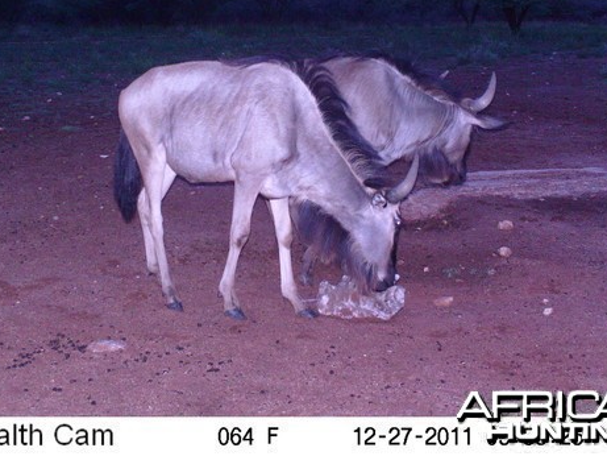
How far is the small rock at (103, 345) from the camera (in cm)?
525.4
